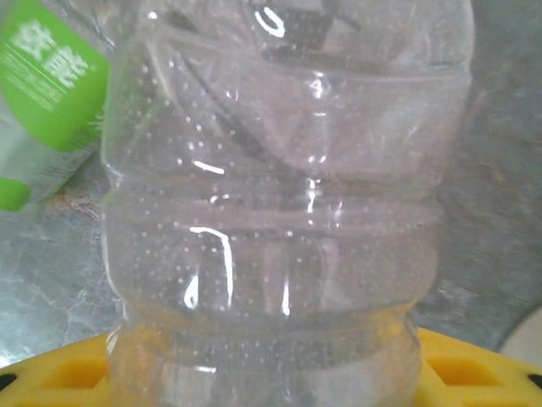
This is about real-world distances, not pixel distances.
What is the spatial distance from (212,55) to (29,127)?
0.104 m

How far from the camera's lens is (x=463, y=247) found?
0.237 meters

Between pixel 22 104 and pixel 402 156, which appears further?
pixel 402 156

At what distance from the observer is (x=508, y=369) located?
0.065 m

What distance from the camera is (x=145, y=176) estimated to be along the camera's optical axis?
0.629 feet

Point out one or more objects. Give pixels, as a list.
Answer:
- clear bottle (282, 214)

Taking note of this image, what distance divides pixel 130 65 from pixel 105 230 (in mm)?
89

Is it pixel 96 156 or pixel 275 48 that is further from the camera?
pixel 275 48

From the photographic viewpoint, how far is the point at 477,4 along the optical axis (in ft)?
0.766

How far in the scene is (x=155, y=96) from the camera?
0.189 m

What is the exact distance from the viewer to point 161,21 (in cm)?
19.0

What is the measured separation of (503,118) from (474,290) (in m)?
0.120

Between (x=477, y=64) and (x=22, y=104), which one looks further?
(x=477, y=64)

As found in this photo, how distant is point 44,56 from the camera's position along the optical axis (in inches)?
5.09

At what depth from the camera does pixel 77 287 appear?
7.34 inches

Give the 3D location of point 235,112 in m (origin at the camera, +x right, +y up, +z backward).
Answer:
(-0.020, 0.052, -0.199)

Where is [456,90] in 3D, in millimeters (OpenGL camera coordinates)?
(123, 75, -233)

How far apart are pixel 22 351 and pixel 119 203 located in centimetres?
9.2
